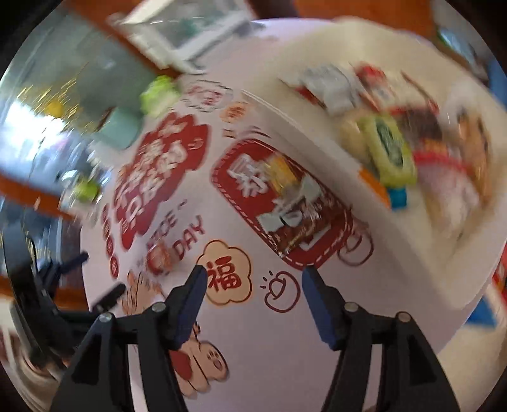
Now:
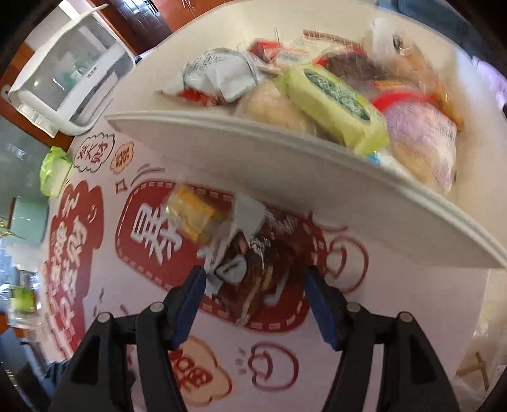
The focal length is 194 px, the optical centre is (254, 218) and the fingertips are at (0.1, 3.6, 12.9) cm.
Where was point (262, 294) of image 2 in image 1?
[301, 239]
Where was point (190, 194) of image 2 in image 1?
[285, 163]
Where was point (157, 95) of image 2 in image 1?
[277, 80]
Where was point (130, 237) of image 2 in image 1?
[226, 172]
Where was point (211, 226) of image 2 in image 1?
[290, 187]
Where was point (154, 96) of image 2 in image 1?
[275, 80]
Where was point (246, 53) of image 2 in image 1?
[353, 76]
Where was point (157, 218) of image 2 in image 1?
[253, 167]
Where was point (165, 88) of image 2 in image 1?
[285, 78]
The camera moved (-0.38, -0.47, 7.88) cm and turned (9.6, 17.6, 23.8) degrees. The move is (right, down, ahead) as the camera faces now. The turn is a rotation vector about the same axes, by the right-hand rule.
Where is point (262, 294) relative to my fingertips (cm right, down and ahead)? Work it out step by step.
Same point in image 1: (301, 239)
Lens distortion: too large to triangulate
Depth ~ 11.7 cm
Right of the camera ~ 0.5 cm
Down from the camera ~ 4.8 cm
Offset = (right, down, depth) - fingertips = (0.5, 4.8, 11.7) - (0.1, 3.6, 12.9) = (0.4, 1.2, -1.2) cm
Would closing now pinch that exact spot? yes
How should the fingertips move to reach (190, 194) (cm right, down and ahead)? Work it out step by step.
Same point in image 1: (285, 163)
Lens distortion: too large to triangulate
Depth ~ 14.2 cm
Right of the camera = (x - centre x) * depth / focal length = (190 - 254) * 14.2 / 194 = -4.7 cm
Down from the camera = (y - centre y) * depth / focal length = (194 - 218) * 14.2 / 194 = -1.8 cm
Offset = (right, down, depth) - fingertips = (-4.7, -1.8, 14.2) - (0.1, 3.6, 12.9) = (-4.8, -5.4, 1.3) cm
Would closing now pinch that exact spot? no
